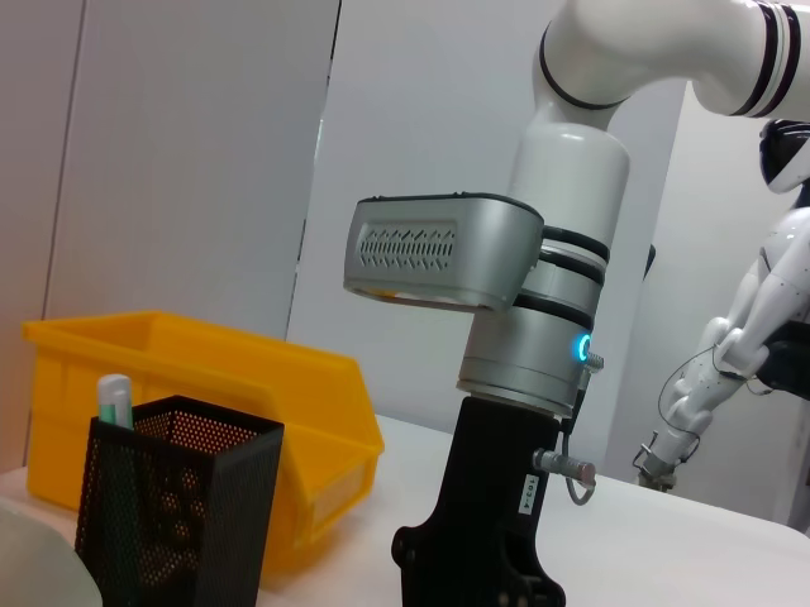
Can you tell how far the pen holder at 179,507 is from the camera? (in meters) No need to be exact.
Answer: Looks like 0.36 m.
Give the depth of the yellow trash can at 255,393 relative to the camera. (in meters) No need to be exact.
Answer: About 0.45 m from the camera.
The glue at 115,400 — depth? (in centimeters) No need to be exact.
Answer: Around 38 cm.
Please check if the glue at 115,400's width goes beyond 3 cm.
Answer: no
